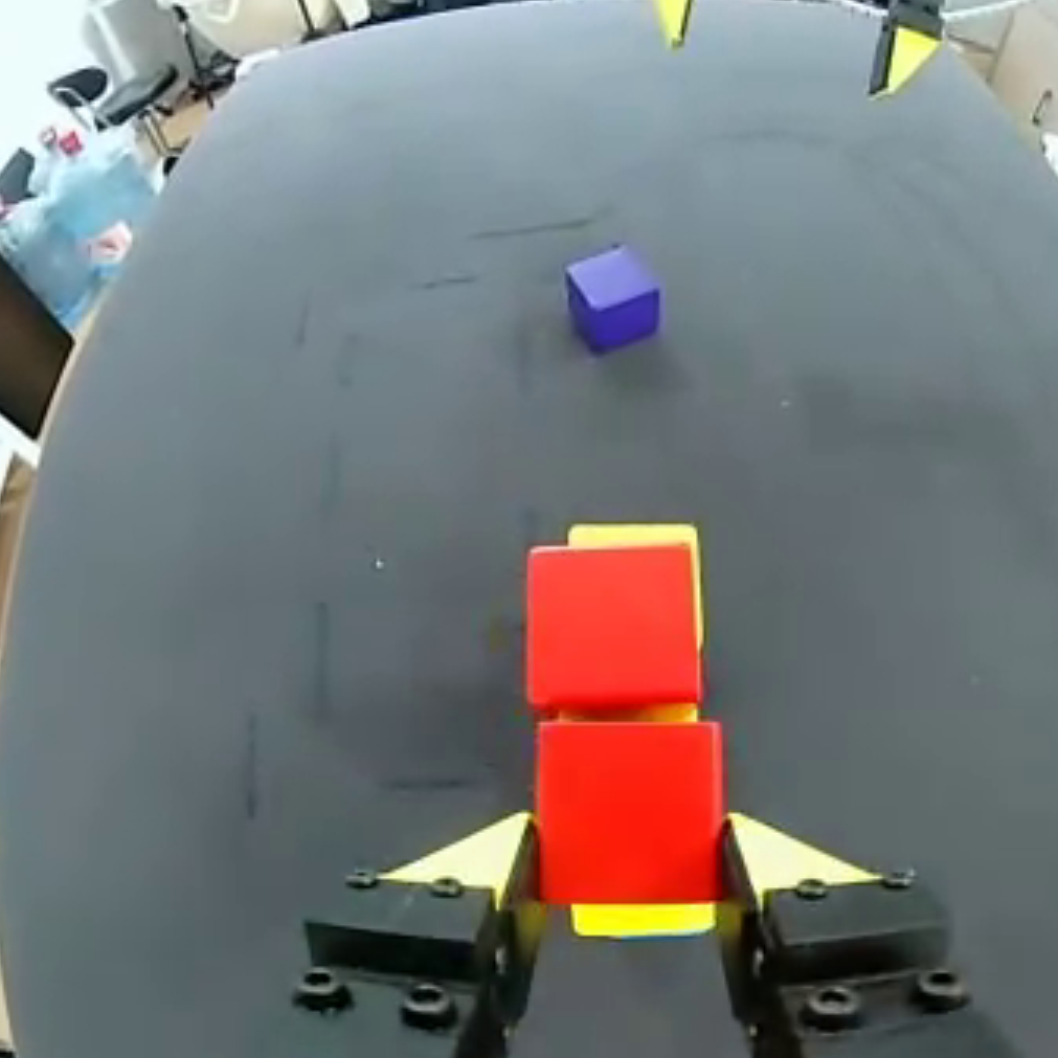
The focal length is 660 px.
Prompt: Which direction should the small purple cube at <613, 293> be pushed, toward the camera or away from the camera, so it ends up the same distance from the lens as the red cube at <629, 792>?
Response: toward the camera

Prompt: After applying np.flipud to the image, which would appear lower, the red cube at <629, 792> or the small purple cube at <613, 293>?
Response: the small purple cube

